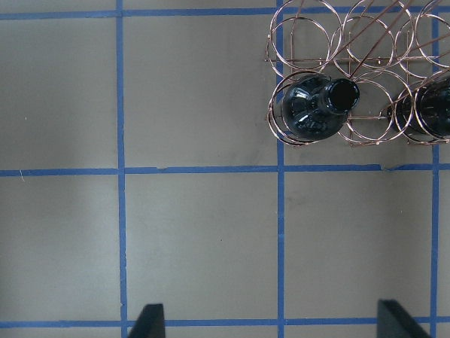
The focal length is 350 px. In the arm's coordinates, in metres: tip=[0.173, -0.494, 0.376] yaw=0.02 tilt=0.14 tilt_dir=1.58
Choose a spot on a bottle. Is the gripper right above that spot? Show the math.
Bottle: pixel (320, 99)
Spot straight below the gripper: (251, 224)
Gap right in the image ≈ 0.058 m
Gap up in the image ≈ 0.130 m
Image right, in the arm's axes = (cos(yaw), sin(yaw)) = (cos(0.02), sin(0.02)) = (1.000, 0.020)
Image up, in the arm's axes = (-sin(yaw), cos(yaw)) = (-0.020, 1.000)
Move = gap right * image right + gap up * image up = 0.058 * (1.000, 0.020) + 0.130 * (-0.020, 1.000) = (0.055, 0.131) m
Target = tip + move = (0.173, -0.494) + (0.055, 0.131) = (0.228, -0.363) m
Distance to move = sqrt(0.055^2 + 0.131^2) = 0.142 m
Lined up (within 0.02 m)? 0.142 >= 0.02, so no
